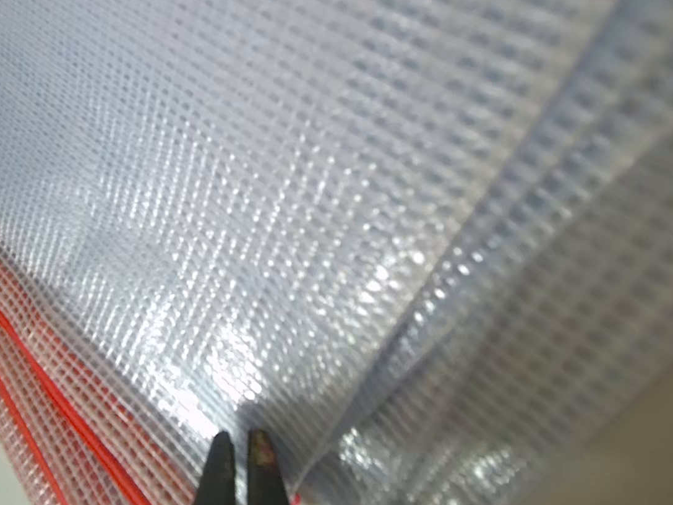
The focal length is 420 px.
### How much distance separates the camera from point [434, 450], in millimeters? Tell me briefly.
Estimated at 82 mm.

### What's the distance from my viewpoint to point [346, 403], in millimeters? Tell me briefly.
It's roughly 85 mm from the lens.

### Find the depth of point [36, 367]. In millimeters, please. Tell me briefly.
Its depth is about 109 mm.

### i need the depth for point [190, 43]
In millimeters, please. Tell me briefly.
About 73 mm.

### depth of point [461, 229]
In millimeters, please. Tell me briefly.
About 70 mm.

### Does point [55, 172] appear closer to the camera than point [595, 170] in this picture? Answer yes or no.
no

